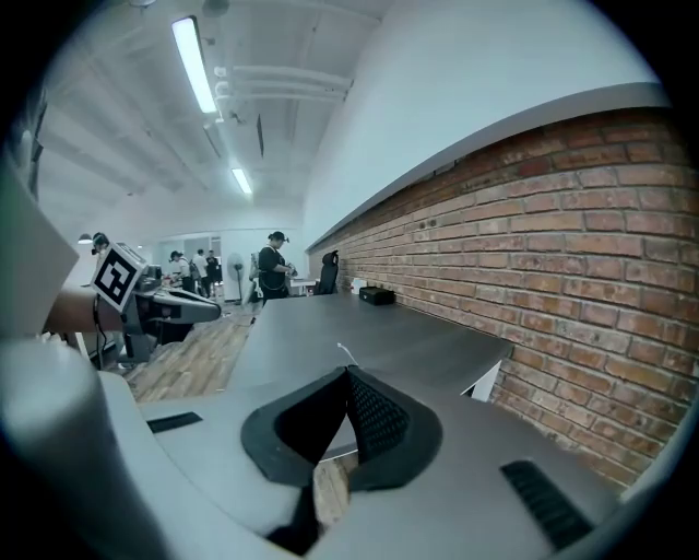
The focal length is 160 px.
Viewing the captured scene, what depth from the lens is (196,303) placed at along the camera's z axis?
193 millimetres

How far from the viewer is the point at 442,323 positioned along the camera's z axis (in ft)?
2.129

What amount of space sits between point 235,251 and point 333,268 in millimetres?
3937

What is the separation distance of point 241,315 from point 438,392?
3811mm

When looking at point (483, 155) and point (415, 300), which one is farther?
point (415, 300)

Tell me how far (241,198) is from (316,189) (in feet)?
9.208

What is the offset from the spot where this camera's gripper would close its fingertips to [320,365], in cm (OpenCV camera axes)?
(-6.9, 16.4, 29.8)

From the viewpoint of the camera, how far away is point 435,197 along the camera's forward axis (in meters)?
0.688

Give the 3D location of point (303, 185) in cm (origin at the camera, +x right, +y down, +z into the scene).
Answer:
(-120.7, -253.3, 383.6)

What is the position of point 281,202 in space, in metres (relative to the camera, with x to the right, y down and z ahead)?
(-1.959, -2.298, 4.265)

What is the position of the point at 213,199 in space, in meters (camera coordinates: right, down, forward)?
(-3.830, -2.352, 3.577)

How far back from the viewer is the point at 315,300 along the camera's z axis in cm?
118.7

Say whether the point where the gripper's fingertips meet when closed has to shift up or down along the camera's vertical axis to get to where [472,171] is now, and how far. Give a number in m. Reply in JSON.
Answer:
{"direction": "up", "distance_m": 0.495}

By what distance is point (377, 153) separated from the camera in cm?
85.6

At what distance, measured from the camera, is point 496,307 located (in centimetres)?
46.9

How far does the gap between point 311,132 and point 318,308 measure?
2.820m

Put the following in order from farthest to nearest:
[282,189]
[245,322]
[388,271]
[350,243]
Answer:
[282,189] → [245,322] → [350,243] → [388,271]

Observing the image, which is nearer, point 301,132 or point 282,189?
point 301,132

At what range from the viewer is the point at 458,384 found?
11.52 inches

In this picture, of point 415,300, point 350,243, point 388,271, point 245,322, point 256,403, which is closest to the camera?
point 256,403

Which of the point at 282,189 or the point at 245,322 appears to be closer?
the point at 245,322

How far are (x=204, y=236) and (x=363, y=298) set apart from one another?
510.2 centimetres

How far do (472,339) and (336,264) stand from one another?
57.27 inches

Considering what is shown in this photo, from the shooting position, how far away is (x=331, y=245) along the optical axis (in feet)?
7.929

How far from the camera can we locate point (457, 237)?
0.610 meters

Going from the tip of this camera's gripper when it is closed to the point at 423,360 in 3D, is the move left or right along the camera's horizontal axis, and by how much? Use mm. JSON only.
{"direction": "right", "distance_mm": 207}

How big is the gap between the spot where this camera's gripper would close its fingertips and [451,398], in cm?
31.8
